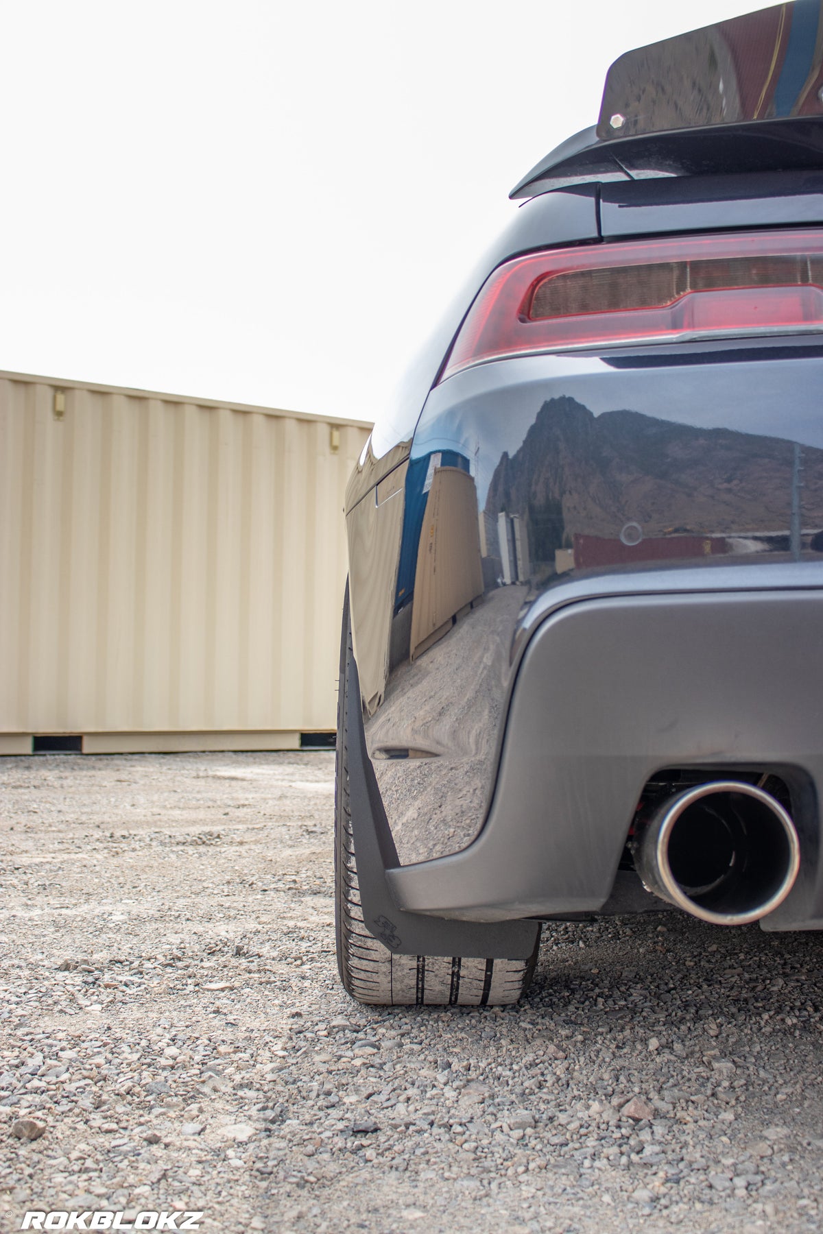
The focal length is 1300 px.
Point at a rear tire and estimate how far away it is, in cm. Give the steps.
Pixel: (368, 950)
Edge pixels: (346, 595), (438, 1002)
Size in the image = √((438 − 346)² + (1002 − 595)²) = 417 px
True size ≈ 41.0 cm
Distance from the camera = focal length × true size / size in the image = 1300 × 41.0 / 417 = 127.8 cm
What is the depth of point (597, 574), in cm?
95.1
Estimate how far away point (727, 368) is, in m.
0.967
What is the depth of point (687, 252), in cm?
99.2
